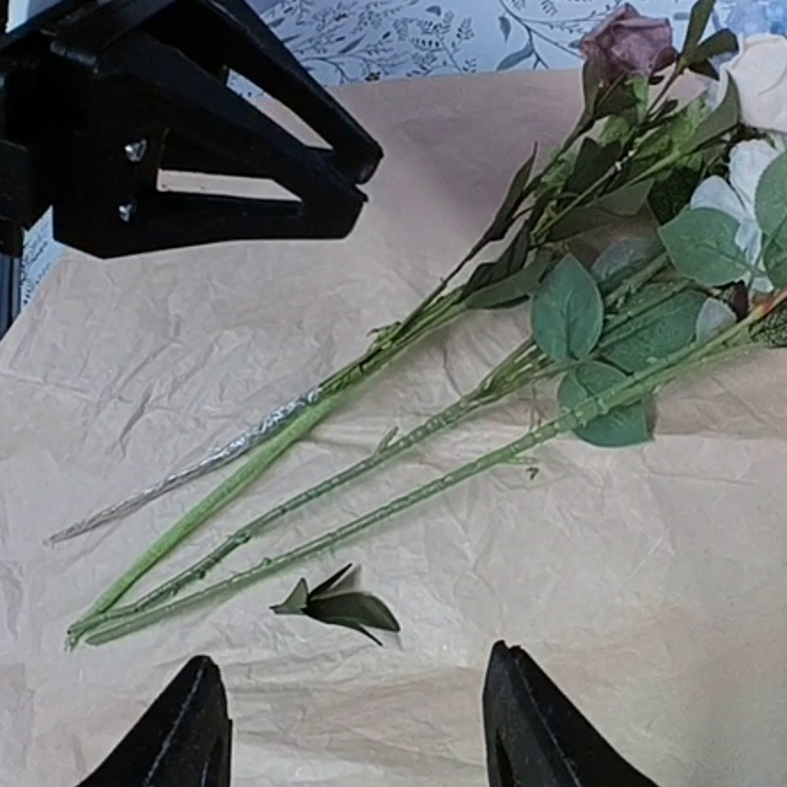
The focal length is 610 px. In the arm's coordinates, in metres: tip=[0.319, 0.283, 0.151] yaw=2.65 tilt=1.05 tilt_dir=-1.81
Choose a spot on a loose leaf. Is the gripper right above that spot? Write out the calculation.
Loose leaf: pixel (342, 607)
Where the gripper would land: (503, 688)
Offset right in the picture ≈ -0.063 m
Offset up in the picture ≈ 0.039 m
Picture right, in the arm's axes = (cos(yaw), sin(yaw)) = (cos(2.65), sin(2.65)) = (-0.882, 0.472)
Picture up, in the arm's axes = (-sin(yaw), cos(yaw)) = (-0.472, -0.882)
Move = offset right * picture right + offset up * picture up = -0.063 * (-0.882, 0.472) + 0.039 * (-0.472, -0.882) = (0.037, -0.064) m
Goal = tip + move = (0.319, 0.283) + (0.037, -0.064) = (0.356, 0.219) m
Distance to move = sqrt(0.037^2 + (-0.064)^2) = 0.074 m
Lined up (within 0.02 m)? 0.074 >= 0.02, so no
